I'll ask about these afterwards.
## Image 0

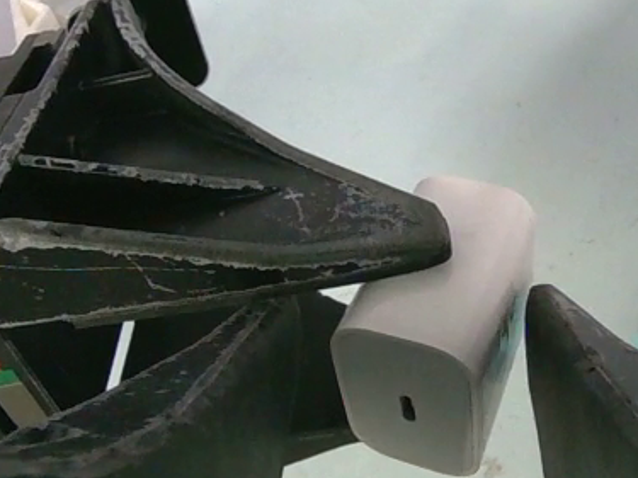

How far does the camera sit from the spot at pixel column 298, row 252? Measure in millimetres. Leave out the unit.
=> 129
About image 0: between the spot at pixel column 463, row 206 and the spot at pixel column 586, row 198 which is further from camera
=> spot at pixel column 586, row 198
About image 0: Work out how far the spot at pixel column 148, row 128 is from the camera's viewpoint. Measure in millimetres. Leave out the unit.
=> 166
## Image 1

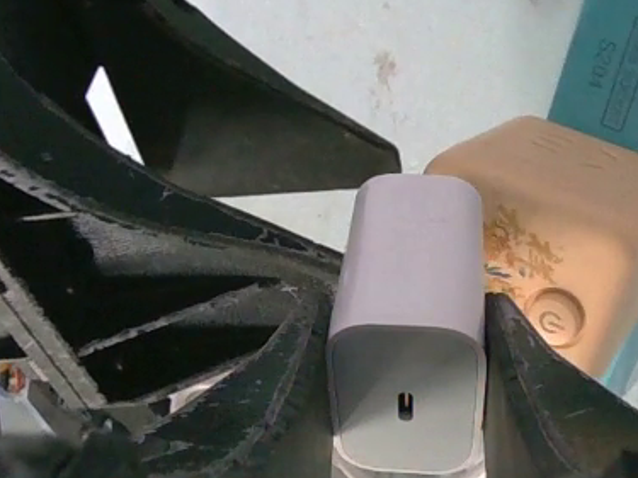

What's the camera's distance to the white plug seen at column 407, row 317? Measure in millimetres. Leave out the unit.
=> 118
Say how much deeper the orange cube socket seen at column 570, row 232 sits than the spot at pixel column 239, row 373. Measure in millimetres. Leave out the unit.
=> 54
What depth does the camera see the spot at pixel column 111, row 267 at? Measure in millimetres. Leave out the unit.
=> 176
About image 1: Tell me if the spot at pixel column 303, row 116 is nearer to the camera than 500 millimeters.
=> Yes.
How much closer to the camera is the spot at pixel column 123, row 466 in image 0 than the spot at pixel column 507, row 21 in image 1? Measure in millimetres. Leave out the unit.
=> 181
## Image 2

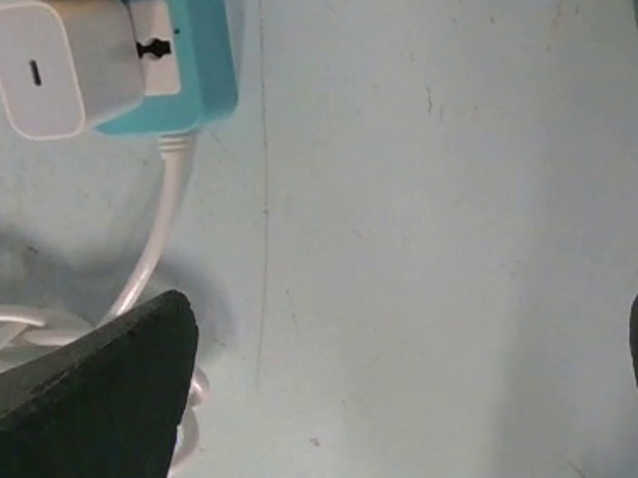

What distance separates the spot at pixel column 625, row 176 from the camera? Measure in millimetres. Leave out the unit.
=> 264
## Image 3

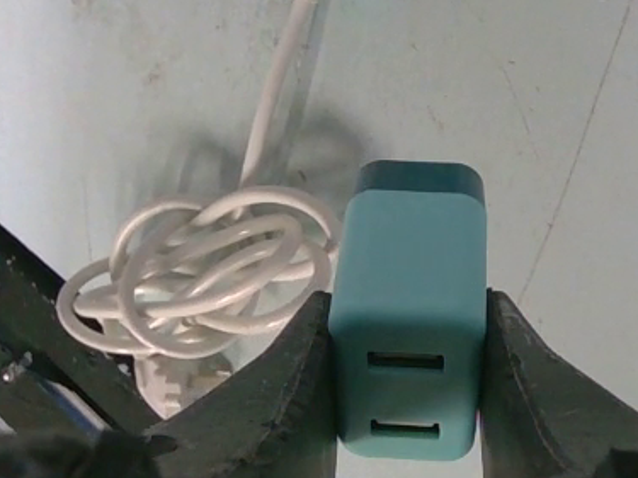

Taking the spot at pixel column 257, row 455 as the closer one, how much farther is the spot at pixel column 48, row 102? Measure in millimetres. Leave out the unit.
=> 368
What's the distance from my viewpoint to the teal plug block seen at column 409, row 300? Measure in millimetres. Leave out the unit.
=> 118
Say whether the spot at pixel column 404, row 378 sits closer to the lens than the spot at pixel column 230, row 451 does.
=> No.
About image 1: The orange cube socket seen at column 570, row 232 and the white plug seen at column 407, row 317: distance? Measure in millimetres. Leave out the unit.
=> 59
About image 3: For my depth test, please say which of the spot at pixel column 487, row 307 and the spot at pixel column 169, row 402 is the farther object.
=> spot at pixel column 169, row 402
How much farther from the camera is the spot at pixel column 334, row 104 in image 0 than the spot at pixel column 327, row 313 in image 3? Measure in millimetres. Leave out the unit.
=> 414
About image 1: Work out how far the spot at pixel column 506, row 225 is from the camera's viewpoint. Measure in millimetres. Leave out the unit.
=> 172
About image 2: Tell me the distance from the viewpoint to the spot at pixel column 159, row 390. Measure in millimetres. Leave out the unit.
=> 135
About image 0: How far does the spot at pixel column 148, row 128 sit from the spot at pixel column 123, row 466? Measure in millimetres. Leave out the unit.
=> 109
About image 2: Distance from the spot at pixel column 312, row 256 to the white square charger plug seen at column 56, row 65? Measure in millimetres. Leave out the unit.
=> 125
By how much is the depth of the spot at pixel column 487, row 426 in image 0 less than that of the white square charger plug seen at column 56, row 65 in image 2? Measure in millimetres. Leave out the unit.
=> 98
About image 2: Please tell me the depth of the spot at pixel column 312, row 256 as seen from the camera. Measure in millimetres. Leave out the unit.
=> 313
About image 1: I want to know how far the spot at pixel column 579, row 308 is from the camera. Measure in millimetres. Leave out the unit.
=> 161
